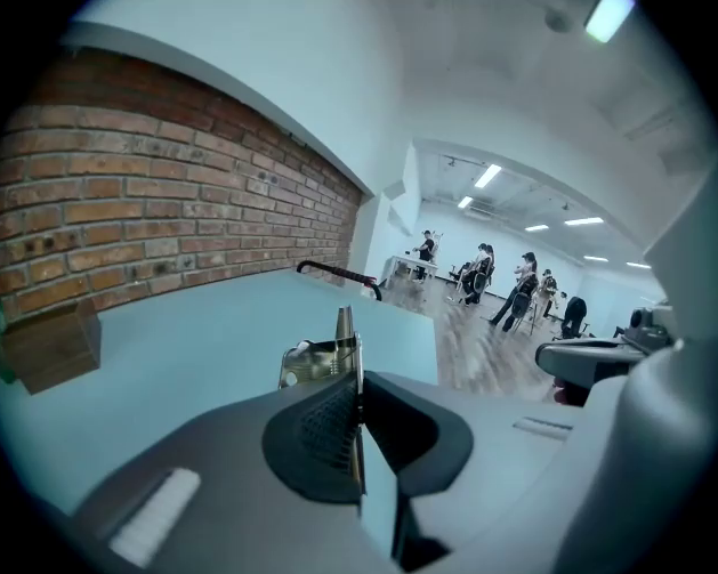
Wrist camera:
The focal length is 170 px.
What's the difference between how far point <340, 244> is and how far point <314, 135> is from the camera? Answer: 0.89 metres
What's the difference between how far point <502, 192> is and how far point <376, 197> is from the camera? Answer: 1.88 metres
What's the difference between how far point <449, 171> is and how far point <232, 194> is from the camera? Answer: 2.93 metres
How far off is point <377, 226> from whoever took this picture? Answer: 1.65 metres
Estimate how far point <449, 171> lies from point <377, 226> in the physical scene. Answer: 3.45 metres
